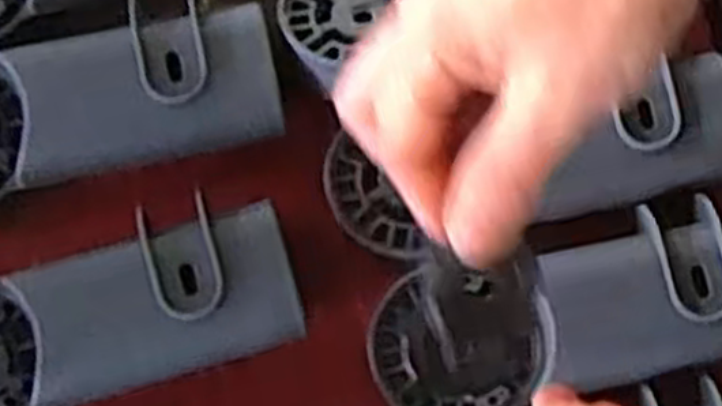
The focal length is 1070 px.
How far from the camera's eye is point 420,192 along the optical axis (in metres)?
0.31

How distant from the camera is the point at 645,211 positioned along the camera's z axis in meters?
0.41

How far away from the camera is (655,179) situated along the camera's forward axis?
16.05 inches

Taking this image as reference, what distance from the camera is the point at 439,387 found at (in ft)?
1.31

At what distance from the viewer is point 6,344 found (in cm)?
41.2

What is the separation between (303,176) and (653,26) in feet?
0.62

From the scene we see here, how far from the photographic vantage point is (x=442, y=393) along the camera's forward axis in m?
0.40

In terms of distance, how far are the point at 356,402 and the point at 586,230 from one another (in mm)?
113

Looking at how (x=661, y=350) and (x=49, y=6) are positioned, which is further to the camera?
(x=49, y=6)

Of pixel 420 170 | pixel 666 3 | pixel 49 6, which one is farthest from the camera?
pixel 49 6

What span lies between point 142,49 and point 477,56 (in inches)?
7.04

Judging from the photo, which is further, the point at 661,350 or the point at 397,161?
the point at 661,350

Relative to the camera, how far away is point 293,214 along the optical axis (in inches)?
17.13

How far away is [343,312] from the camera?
0.43m

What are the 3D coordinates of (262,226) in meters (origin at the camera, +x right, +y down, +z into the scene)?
(-0.037, 0.009, 0.408)

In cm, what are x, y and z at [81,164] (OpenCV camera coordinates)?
(-10.8, -1.5, 42.0)

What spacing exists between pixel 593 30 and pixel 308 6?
0.611 feet

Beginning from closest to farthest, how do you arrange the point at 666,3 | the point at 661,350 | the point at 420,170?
the point at 666,3 → the point at 420,170 → the point at 661,350

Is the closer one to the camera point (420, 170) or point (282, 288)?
point (420, 170)

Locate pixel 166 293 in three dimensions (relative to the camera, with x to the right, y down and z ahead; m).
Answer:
(-0.072, 0.034, 0.397)

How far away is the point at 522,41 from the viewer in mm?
281

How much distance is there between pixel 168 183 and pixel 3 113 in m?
0.07

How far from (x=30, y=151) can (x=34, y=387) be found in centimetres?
8.9
